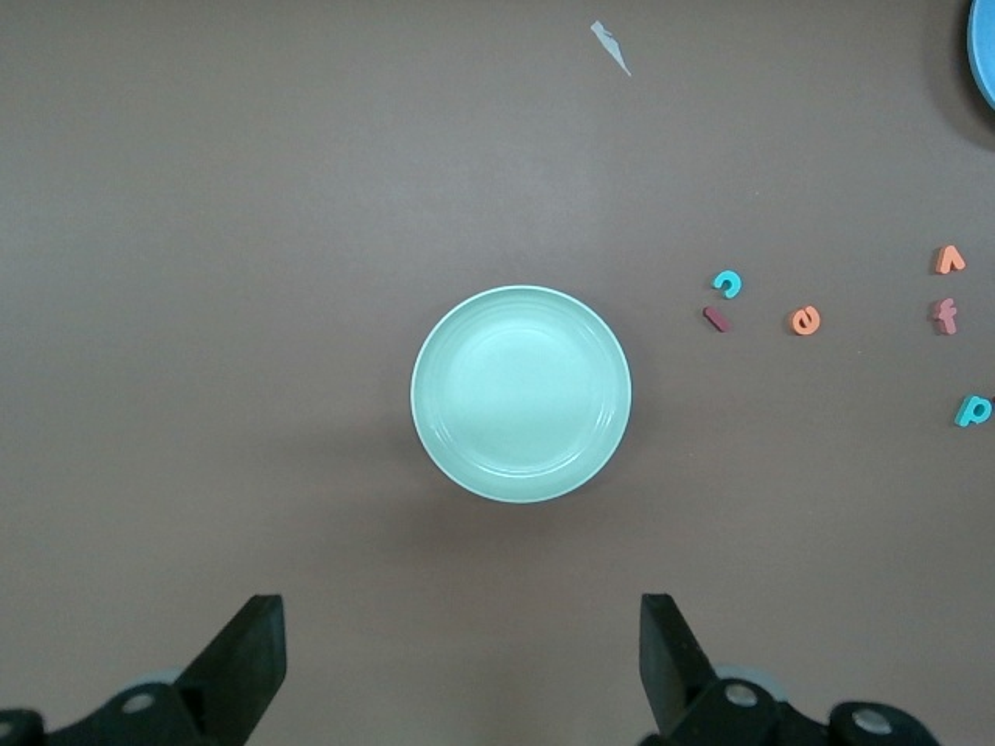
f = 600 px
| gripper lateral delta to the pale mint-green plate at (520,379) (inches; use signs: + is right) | 1.0 |
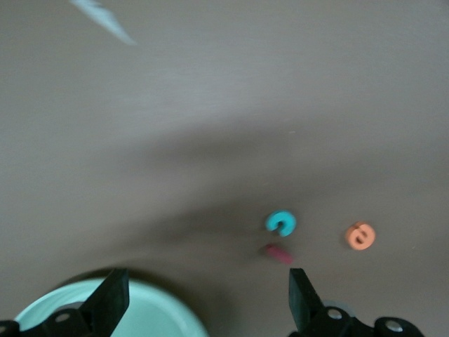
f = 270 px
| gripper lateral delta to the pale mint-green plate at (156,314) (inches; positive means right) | -2.3 |
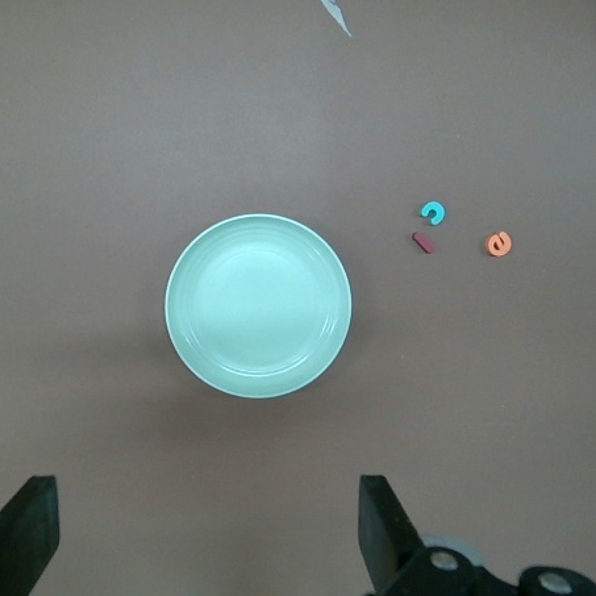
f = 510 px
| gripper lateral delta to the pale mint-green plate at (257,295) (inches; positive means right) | 1.0 |
